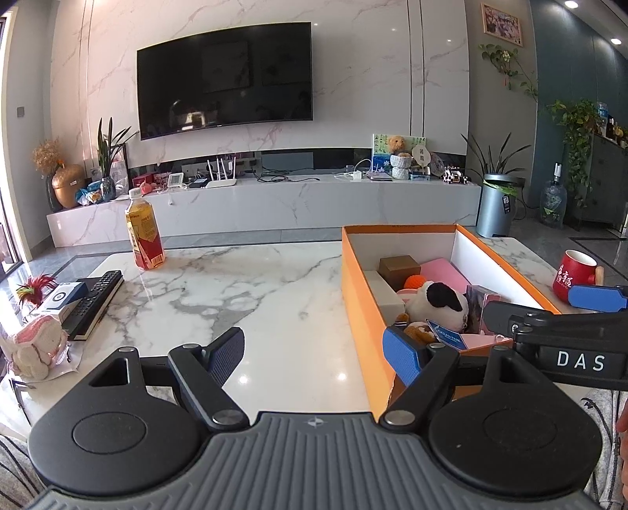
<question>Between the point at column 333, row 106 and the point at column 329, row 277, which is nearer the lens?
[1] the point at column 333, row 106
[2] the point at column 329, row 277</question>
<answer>2</answer>
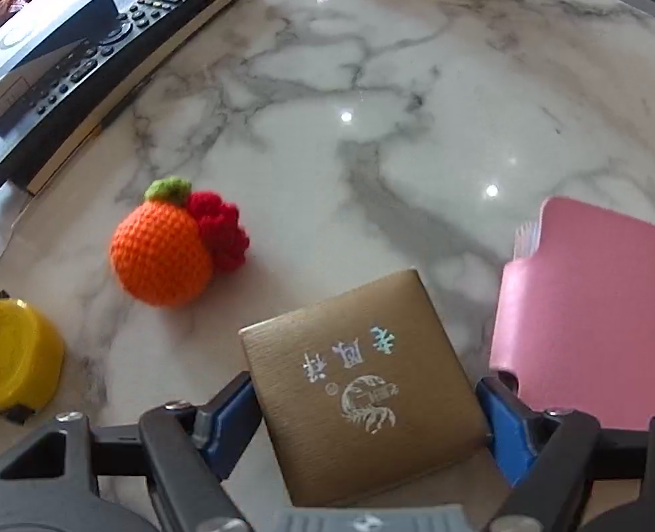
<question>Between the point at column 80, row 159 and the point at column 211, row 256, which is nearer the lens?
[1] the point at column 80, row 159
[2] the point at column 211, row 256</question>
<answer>2</answer>
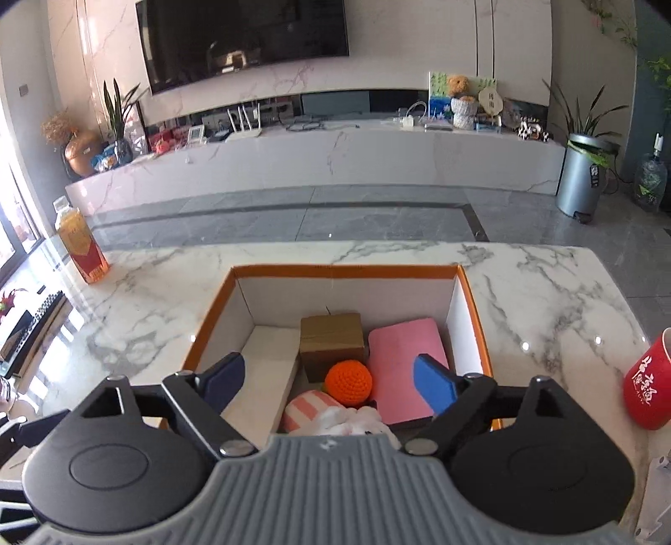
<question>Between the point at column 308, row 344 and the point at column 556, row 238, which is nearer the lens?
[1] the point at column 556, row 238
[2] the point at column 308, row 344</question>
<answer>2</answer>
